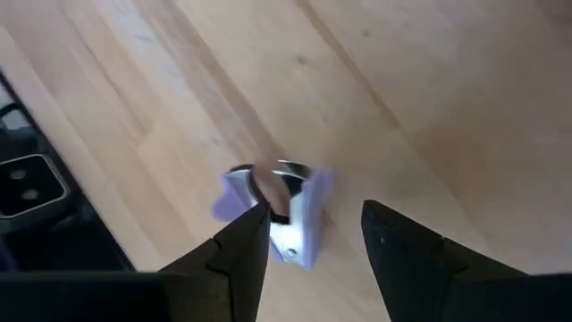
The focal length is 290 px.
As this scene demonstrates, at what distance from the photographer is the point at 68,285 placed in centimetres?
3.5

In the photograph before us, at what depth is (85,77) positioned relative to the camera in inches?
7.42

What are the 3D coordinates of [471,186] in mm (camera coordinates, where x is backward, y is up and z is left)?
(-98, -8, -63)

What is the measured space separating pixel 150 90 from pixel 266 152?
0.08m

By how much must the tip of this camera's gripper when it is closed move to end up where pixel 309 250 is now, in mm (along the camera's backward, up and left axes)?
(-15, -19, 1)

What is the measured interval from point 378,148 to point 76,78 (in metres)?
0.20

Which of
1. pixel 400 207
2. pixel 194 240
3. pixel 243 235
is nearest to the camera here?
pixel 243 235

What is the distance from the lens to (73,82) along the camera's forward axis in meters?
0.20

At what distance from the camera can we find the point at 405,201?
0.364ft

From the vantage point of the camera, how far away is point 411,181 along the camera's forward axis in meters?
0.11

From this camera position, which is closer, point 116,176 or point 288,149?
point 288,149

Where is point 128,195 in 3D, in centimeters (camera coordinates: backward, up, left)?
(-20.7, -2.3, 11.4)

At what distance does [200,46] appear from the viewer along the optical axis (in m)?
0.14

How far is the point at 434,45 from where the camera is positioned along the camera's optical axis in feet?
0.30

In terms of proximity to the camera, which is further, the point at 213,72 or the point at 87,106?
the point at 87,106

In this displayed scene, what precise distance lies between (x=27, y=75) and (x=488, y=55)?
0.991ft

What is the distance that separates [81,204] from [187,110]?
15.8 cm

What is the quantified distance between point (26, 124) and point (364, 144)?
0.919ft

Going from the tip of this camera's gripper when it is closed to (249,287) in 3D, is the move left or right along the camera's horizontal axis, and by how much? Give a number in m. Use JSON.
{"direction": "left", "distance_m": 0.020}

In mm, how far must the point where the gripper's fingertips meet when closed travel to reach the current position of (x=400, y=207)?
34

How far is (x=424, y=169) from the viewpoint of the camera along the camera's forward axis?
10.4 centimetres

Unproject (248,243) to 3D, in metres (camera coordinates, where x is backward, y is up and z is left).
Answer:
(-0.072, -0.020, 0.010)

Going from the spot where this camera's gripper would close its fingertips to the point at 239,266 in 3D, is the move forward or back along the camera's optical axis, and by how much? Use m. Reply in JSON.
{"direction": "back", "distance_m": 0.045}

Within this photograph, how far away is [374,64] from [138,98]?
13.6 centimetres

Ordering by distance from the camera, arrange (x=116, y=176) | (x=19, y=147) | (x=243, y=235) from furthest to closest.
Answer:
1. (x=19, y=147)
2. (x=116, y=176)
3. (x=243, y=235)

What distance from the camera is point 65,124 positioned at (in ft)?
0.72
